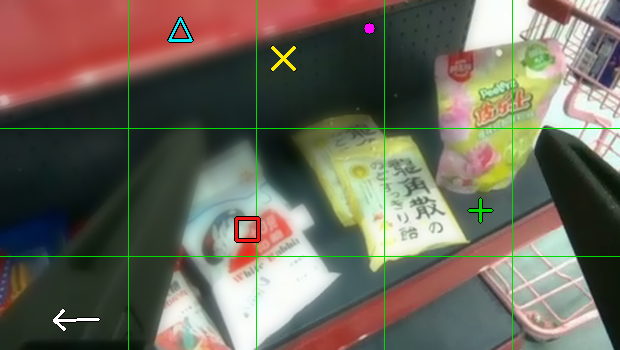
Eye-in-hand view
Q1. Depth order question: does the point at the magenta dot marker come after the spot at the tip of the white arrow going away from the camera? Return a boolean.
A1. true

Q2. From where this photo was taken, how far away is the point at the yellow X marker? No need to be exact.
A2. about 23 inches

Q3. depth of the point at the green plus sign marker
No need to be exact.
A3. about 23 inches

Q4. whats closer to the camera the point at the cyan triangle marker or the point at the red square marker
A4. the point at the cyan triangle marker

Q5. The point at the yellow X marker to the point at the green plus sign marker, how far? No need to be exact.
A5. about 14 inches

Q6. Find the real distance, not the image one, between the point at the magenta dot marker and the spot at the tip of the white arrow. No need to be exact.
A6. about 24 inches

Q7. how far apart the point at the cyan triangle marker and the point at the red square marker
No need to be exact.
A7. about 15 inches

